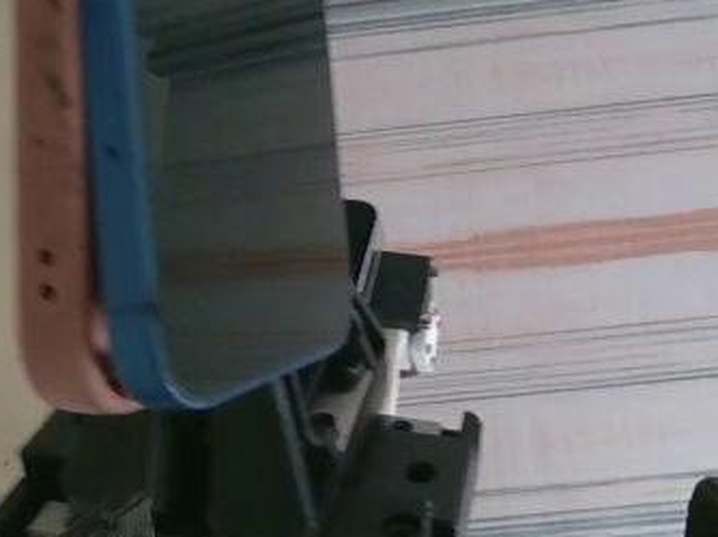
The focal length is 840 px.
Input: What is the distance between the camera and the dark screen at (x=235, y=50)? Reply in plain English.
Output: Measured from the camera, the dark screen at (x=235, y=50) is 12.8 cm away.
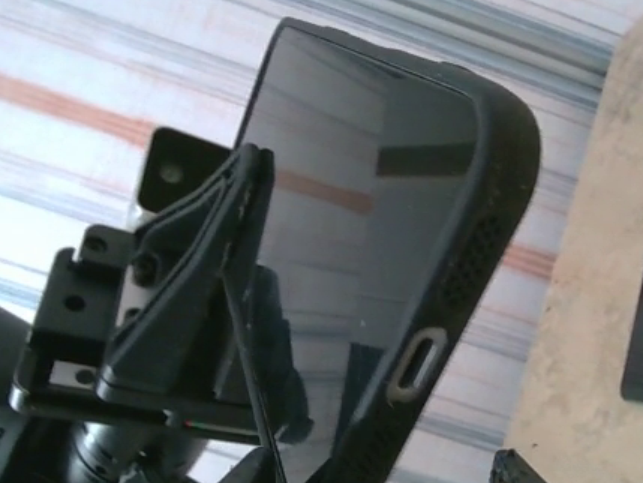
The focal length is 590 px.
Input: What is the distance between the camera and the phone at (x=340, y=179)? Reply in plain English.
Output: Measured from the camera, the phone at (x=340, y=179) is 11.1 cm away.
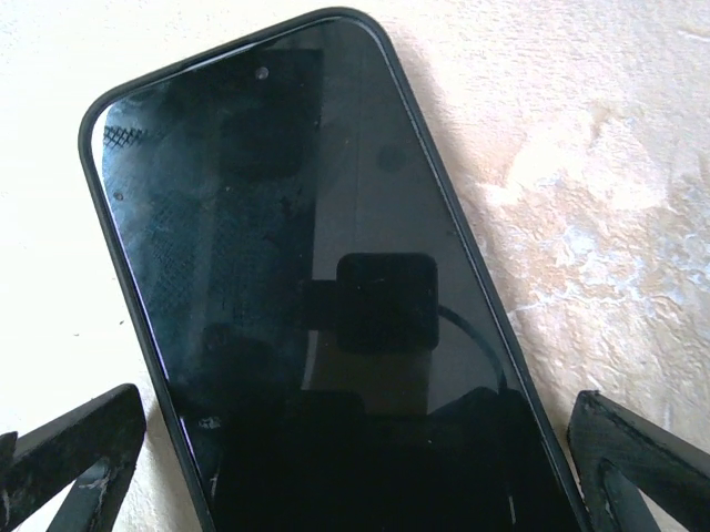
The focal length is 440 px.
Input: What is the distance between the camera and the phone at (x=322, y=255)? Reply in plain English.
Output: Measured from the camera, the phone at (x=322, y=255) is 9.6 cm away.
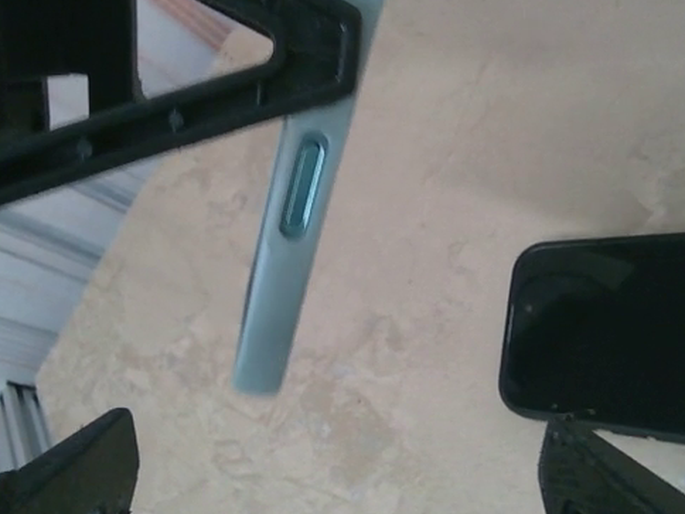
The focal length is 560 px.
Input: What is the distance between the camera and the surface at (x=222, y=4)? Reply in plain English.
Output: Measured from the camera, the surface at (x=222, y=4) is 8.8 cm away.
